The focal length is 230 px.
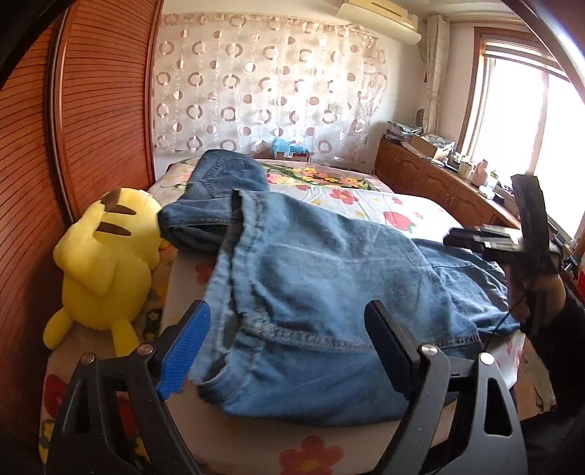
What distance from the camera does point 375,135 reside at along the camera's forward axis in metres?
1.89

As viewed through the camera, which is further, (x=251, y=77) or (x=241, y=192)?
(x=251, y=77)

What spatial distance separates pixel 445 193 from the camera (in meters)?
1.27

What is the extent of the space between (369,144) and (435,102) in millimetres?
824

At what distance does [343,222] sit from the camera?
11.24 inches

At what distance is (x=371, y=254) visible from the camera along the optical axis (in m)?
0.27

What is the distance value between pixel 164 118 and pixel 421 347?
2121 mm

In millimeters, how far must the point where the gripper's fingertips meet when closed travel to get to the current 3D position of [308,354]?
45

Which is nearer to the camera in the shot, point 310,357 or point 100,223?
point 310,357

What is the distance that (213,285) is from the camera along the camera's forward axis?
0.514 ft

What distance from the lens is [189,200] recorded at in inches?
11.51

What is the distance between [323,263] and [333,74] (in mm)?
1986

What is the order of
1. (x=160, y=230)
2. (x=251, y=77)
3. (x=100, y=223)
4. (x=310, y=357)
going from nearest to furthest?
(x=310, y=357)
(x=160, y=230)
(x=100, y=223)
(x=251, y=77)

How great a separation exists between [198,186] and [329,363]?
299 mm

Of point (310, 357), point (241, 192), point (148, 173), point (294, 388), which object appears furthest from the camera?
point (148, 173)

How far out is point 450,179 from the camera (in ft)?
3.97

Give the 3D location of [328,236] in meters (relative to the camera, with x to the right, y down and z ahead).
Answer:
(0.048, -0.011, 0.258)

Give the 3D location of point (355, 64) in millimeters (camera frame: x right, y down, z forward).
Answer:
(601, -1594, 1439)

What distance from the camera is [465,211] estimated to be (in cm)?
112.3

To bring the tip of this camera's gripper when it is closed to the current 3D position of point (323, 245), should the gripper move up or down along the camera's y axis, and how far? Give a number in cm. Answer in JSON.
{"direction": "up", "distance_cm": 3.6}

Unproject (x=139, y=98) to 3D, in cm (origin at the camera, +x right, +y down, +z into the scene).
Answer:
(-66.9, -67.4, 69.7)

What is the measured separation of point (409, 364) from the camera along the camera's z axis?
0.06m

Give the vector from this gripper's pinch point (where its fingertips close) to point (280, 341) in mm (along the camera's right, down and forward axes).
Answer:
(-4, 29, 14)

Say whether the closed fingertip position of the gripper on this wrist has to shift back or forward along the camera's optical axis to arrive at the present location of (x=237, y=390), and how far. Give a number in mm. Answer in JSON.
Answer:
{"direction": "back", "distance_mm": 19}

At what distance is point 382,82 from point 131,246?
2.27 meters

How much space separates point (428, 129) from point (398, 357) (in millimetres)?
2235

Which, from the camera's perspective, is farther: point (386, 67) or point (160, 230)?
point (386, 67)
